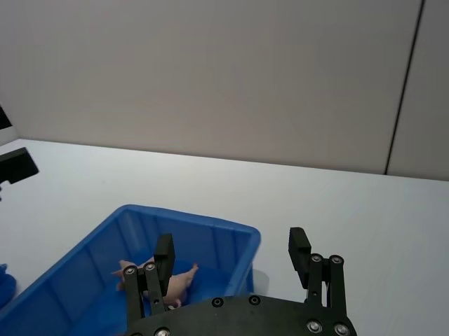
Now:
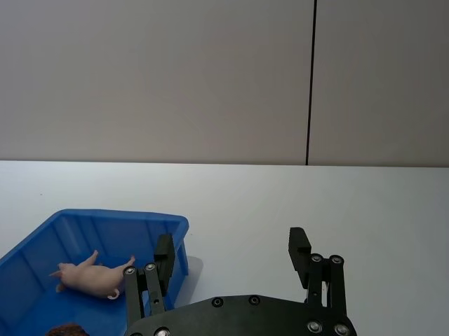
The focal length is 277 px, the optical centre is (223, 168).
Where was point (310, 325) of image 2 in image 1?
on the gripper
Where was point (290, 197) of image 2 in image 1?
[368, 212]
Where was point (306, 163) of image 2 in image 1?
[385, 172]
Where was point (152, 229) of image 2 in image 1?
[218, 238]
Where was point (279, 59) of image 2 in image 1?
[369, 52]
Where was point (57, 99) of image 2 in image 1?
[123, 88]
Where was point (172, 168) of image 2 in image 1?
[232, 166]
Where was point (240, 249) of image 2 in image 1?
hidden
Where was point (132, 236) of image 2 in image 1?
[195, 242]
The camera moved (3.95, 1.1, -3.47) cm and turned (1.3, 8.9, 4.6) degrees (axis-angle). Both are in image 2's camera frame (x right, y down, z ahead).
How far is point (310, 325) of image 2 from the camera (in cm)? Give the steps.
Same point in image 1: it moves with the camera, so can't triangulate
Estimated depth ~ 10.5 cm
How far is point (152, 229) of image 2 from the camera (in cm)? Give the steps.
Same point in image 1: (218, 238)
Lens distortion: small
With the camera's turn undone = (218, 238) rotated by (-1.3, -8.9, -4.6) degrees = (180, 248)
Shift in x = 180 - 152 = 28 px
Pixels from centre = 180 - 223 = -43 px
Depth = (focal length * move right - pixels from centre * move ahead) / shift = (277 * 3.95 - (-43) * (-3.47)) / 28 = (1094.15 - 149.21) / 28 = 944.94 / 28 = 33.7 cm
